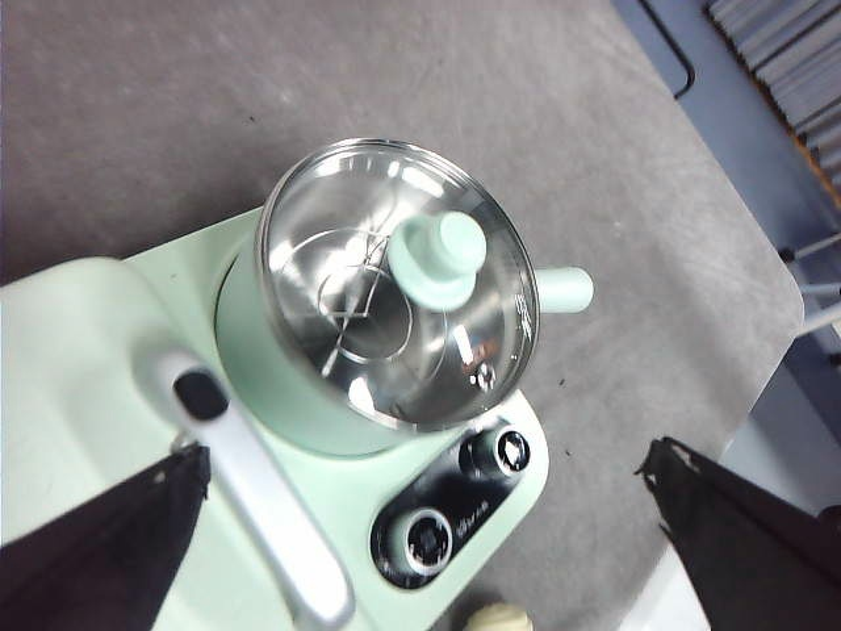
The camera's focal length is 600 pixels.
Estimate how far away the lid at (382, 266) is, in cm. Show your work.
Real size ≈ 15.4 cm
Opposite edges: (289, 173), (508, 392)
Size in pixels = √((508 - 289)² + (392 - 173)²) = 310 px
Depth = focal length · real size / size in pixels = 600 · 15.4 / 310 = 29.8 cm
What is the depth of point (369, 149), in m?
0.31
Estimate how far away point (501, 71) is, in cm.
65.0
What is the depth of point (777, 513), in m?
0.09
